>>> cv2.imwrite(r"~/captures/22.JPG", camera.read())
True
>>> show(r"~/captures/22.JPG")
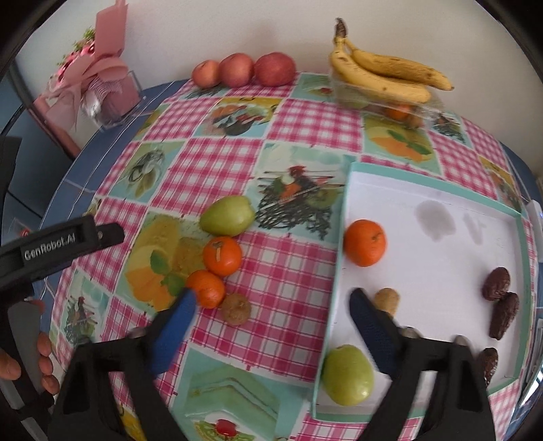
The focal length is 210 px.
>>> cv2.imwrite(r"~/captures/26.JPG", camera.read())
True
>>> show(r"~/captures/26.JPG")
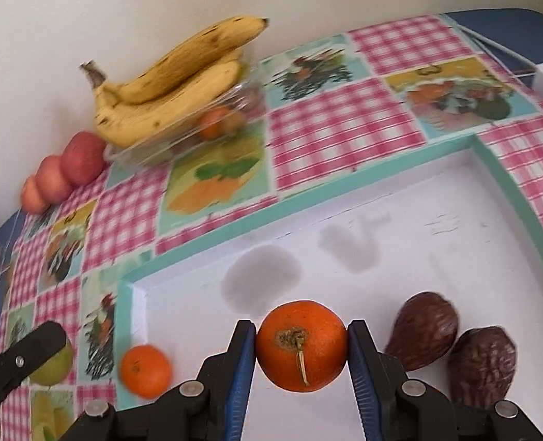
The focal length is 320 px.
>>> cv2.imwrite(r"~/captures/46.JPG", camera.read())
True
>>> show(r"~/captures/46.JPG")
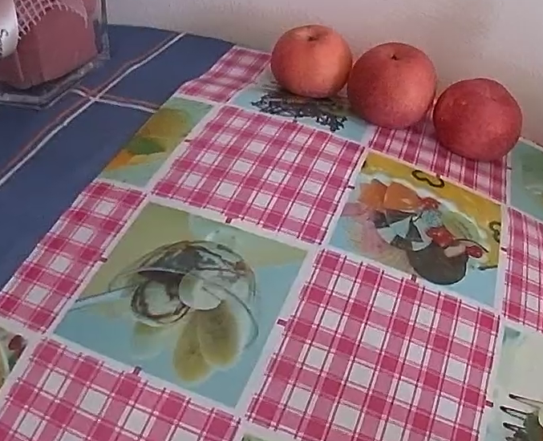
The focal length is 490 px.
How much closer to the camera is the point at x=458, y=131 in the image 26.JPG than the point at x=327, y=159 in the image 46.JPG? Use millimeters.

163 mm

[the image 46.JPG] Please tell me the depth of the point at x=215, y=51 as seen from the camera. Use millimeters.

508 mm

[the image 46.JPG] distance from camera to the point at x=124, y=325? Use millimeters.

260 mm

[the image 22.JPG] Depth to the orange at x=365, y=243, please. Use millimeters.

149 mm

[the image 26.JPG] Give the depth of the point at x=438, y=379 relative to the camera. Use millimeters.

139 mm

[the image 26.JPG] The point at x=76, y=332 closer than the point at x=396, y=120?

No

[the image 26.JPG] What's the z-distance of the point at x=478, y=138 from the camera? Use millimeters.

170 mm

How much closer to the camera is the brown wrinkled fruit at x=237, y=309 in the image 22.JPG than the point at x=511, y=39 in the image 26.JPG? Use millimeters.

100 mm

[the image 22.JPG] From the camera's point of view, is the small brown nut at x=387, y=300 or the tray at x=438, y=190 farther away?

The tray

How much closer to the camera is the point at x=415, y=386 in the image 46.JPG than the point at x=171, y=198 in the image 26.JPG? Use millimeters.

54 mm

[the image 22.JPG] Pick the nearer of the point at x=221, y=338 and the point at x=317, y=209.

The point at x=221, y=338

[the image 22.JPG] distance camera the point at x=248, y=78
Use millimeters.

326 mm

